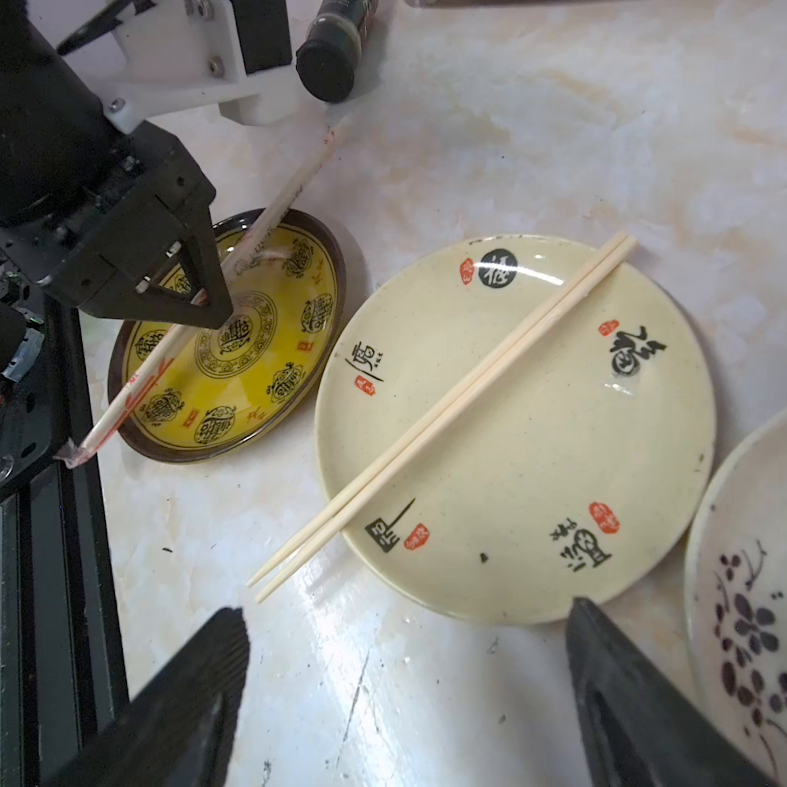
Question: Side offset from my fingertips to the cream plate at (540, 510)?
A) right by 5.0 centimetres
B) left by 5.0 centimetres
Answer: A) right by 5.0 centimetres

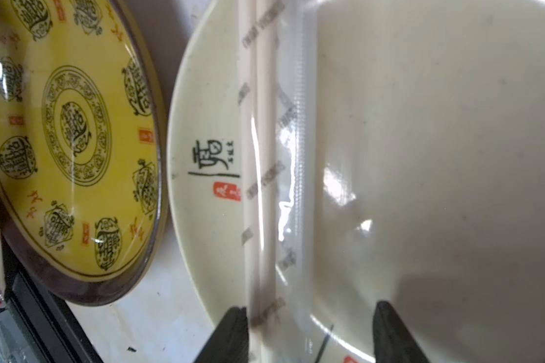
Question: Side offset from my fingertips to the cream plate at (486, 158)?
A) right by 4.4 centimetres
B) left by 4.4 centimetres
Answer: A) right by 4.4 centimetres

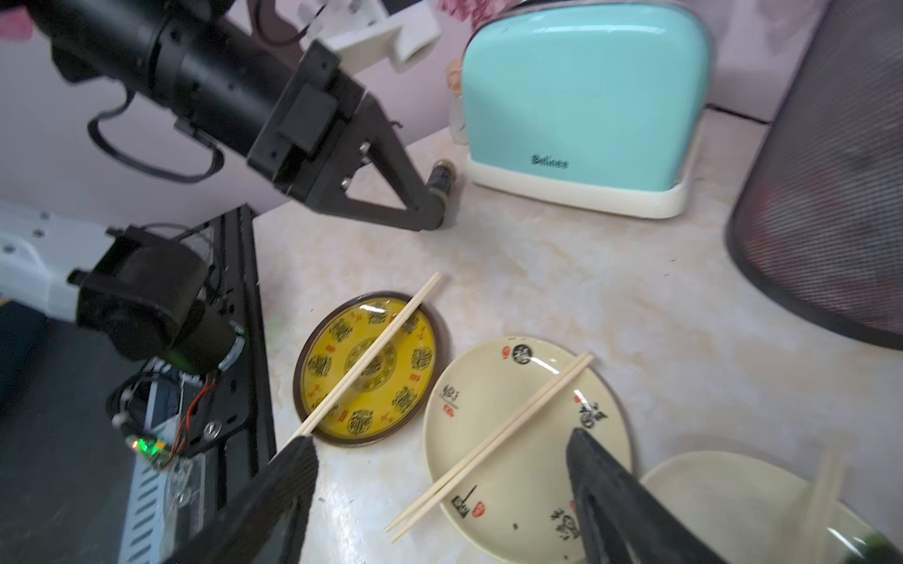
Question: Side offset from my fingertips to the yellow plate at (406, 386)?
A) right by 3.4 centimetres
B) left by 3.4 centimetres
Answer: B) left by 3.4 centimetres

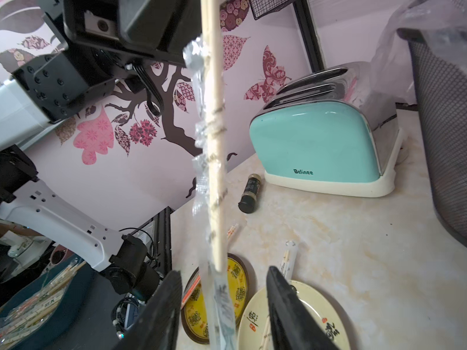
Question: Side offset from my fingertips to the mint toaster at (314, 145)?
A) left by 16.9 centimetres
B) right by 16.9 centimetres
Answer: B) right by 16.9 centimetres

